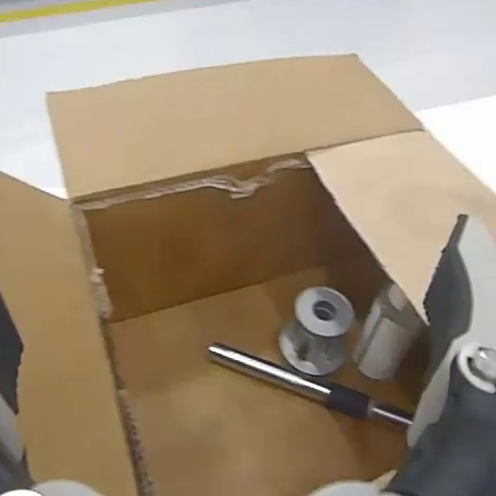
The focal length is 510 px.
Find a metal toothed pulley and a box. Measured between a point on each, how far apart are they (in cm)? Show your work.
Metal toothed pulley: at (313, 340), depth ≈ 40.1 cm
Box: at (223, 188), depth ≈ 38.5 cm
Gap in the image plane ≈ 14.0 cm
Depth gap = 40.1 − 38.5 = 1.6 cm
Total distance = √(gap in the image plane² + depth gap²) = √(14.0² + 1.6²) = 14.1 cm
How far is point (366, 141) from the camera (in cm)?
41.5
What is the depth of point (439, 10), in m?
2.403
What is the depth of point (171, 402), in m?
0.405
